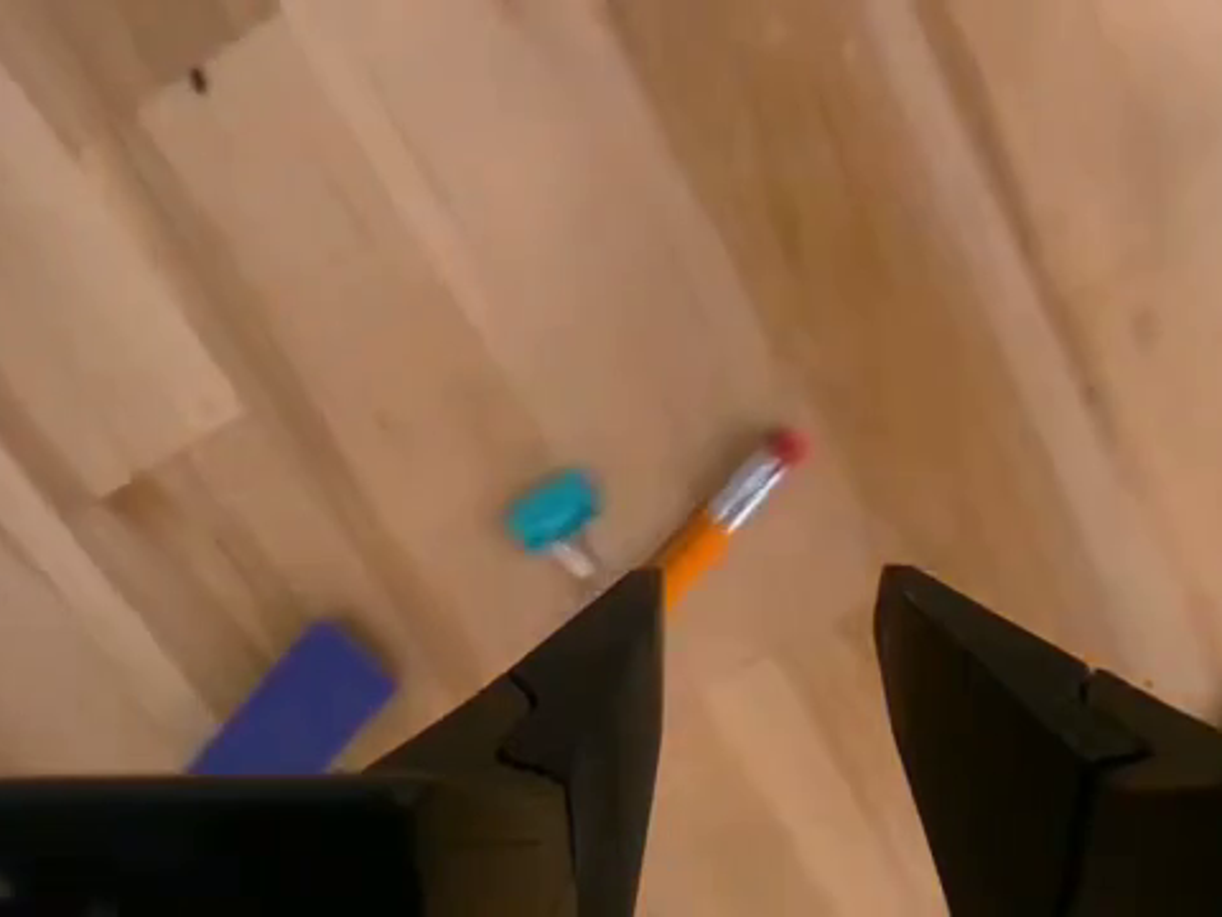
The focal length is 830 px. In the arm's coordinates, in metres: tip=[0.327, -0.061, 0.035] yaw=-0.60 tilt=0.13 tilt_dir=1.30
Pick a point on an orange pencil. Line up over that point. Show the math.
Orange pencil: pixel (739, 497)
Where the gripper would land: (773, 507)
Offset right in the image ≈ -0.006 m
Offset up in the image ≈ 0.002 m
Image right, in the arm's axes = (cos(yaw), sin(yaw)) = (cos(-0.60), sin(-0.60)) = (0.825, -0.565)
Image up, in the arm's axes = (-sin(yaw), cos(yaw)) = (0.565, 0.825)
Move = offset right × image right + offset up × image up = -0.006 × (0.825, -0.565) + 0.002 × (0.565, 0.825) = (-0.004, 0.005) m
Target = tip + move = (0.327, -0.061) + (-0.004, 0.005) = (0.323, -0.056) m
Distance to move = √((-0.004)² + 0.005²) = 0.006 m
Already lined up (within 0.02 m)? 0.006 < 0.02, so yes
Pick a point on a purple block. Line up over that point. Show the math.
Purple block: pixel (291, 701)
Where the gripper would land: (773, 507)
Offset right in the image ≈ -0.090 m
Offset up in the image ≈ -0.036 m
Image right, in the arm's axes = (cos(yaw), sin(yaw)) = (cos(-0.60), sin(-0.60)) = (0.825, -0.565)
Image up, in the arm's axes = (-sin(yaw), cos(yaw)) = (0.565, 0.825)
Move = offset right × image right + offset up × image up = -0.090 × (0.825, -0.565) + (-0.036) × (0.565, 0.825) = (-0.095, 0.021) m
Target = tip + move = (0.327, -0.061) + (-0.095, 0.021) = (0.232, -0.040) m
Distance to move = √((-0.095)² + 0.021²) = 0.097 m
Already lined up (within 0.02 m)? 0.097 ≥ 0.02, so no
